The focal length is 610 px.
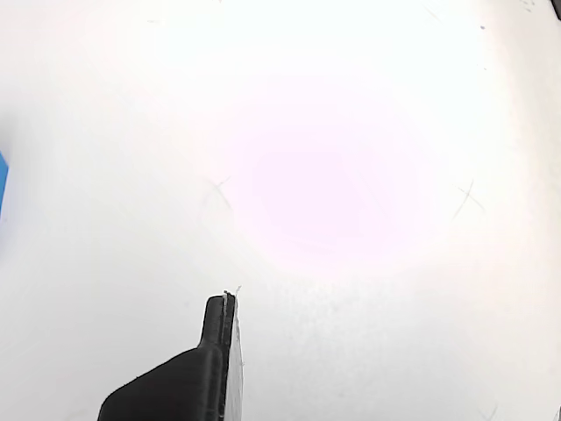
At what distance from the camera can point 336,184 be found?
0.289 m

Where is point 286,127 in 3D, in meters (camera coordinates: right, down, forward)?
(-0.005, -0.042, 0.297)

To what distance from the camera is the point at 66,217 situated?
0.857 ft

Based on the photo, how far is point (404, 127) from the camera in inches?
12.11

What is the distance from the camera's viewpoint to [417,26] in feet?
1.108

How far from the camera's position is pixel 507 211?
0.977 ft

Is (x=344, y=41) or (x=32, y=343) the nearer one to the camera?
(x=32, y=343)

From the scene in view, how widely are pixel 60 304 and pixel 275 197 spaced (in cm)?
11.2

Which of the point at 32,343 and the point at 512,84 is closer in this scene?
the point at 32,343

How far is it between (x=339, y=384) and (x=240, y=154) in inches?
4.60

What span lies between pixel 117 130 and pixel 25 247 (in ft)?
0.243

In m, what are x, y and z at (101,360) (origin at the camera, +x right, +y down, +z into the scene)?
(-0.083, 0.063, 0.239)

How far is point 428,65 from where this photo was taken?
0.327 metres

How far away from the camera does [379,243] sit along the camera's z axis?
28.0 cm

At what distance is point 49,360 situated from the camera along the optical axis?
0.234 meters

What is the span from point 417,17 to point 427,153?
0.096 m

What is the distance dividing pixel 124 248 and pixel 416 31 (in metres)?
0.207

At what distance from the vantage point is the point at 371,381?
0.832 feet

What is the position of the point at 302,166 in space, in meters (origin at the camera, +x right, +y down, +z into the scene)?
(0.003, -0.022, 0.290)

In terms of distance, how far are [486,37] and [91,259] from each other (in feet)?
0.860
